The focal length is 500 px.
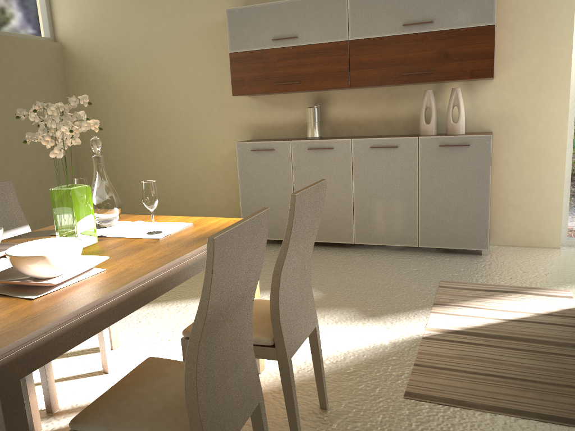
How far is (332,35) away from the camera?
14.1 feet

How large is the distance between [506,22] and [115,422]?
4142 mm

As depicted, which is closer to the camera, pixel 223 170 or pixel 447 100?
pixel 447 100

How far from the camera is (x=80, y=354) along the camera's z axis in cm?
283

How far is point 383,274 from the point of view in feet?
12.8

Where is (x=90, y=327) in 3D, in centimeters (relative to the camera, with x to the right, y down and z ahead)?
(-56, 32, 142)

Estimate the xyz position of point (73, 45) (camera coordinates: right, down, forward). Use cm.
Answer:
(-247, -197, 574)

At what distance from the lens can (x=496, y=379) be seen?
2342mm

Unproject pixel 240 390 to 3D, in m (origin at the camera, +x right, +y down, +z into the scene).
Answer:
(-0.14, 0.52, 1.47)

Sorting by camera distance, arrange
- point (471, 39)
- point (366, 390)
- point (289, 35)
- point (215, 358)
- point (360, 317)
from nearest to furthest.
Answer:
point (215, 358)
point (366, 390)
point (360, 317)
point (471, 39)
point (289, 35)

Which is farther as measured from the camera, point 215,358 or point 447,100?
point 447,100

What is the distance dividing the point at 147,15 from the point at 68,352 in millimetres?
3814

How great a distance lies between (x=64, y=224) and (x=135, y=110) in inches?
154

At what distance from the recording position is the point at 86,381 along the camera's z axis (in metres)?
2.53

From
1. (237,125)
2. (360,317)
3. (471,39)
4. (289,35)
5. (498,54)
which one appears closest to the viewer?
(360,317)

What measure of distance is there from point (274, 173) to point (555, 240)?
100 inches

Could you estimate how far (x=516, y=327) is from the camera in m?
2.86

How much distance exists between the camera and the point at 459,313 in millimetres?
3094

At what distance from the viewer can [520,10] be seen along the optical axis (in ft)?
13.2

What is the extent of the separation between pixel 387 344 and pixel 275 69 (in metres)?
2.80

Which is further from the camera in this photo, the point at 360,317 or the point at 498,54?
the point at 498,54

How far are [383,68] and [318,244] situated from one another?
1734 mm

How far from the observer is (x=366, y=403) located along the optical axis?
2.22 m
